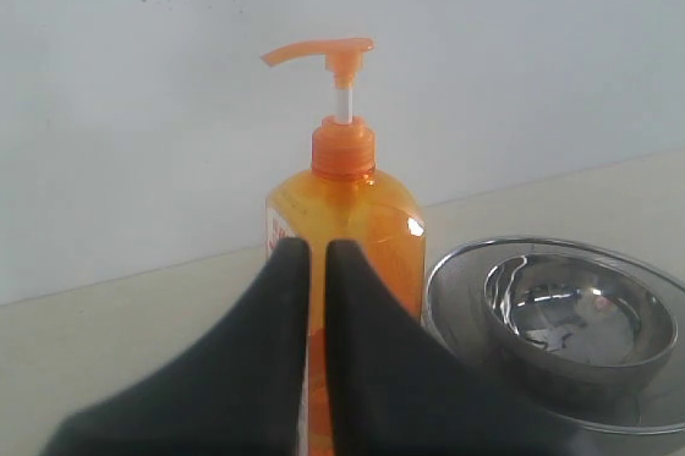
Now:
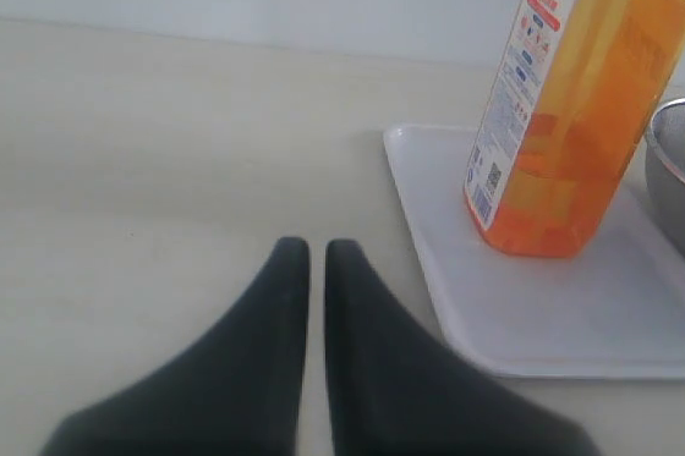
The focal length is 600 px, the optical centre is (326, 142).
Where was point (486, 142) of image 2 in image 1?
hidden
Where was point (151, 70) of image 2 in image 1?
out of view
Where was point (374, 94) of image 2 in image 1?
[158, 326]
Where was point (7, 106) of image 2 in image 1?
out of view
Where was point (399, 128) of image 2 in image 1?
hidden
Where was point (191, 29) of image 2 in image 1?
out of view
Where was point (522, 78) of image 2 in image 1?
hidden
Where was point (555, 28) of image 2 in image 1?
hidden
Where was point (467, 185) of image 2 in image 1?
hidden
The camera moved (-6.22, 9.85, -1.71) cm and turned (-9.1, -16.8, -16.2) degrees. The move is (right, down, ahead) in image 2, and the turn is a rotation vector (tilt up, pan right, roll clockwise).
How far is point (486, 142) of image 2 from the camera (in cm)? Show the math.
Same point in image 1: hidden, so can't triangulate
Estimated depth: about 41.6 cm
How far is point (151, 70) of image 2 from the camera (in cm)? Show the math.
Same point in image 1: out of view, so can't triangulate
Estimated depth: about 58.7 cm
